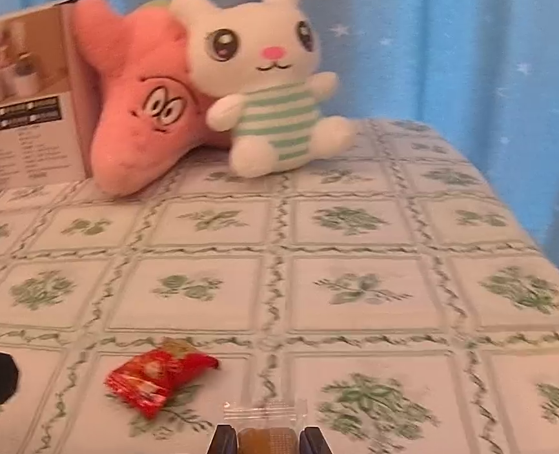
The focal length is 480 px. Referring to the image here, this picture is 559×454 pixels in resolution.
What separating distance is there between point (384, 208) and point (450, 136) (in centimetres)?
34.3

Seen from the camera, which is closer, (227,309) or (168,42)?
(227,309)

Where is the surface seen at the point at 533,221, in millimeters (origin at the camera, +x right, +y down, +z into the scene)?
(387, -23, 671)

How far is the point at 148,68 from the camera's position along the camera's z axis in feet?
1.407

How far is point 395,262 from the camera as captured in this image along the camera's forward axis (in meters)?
0.304

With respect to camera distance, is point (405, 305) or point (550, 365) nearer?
point (550, 365)

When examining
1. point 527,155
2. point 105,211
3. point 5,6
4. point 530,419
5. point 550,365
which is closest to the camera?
point 530,419

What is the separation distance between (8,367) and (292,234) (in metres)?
0.220

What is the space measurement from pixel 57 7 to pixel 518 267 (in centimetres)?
44.1

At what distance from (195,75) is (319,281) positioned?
22.6 centimetres

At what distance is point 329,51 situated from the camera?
1.911 feet

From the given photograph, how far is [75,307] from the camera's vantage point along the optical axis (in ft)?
0.893

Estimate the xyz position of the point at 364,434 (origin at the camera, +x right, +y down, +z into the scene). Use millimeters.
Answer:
(37, 88, 191)

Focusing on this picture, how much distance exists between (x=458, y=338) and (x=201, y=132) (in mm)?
317

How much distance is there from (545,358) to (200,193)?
0.295 m

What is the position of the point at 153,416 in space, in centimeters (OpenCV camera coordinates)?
(-5.7, 8.3, 19.8)

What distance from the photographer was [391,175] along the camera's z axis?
436mm

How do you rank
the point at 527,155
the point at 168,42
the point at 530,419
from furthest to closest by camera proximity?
1. the point at 527,155
2. the point at 168,42
3. the point at 530,419

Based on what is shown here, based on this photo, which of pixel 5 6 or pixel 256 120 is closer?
pixel 256 120

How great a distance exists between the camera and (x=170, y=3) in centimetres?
45.6

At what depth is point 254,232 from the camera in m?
0.341

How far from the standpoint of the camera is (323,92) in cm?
43.0

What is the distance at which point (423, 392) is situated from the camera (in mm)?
210
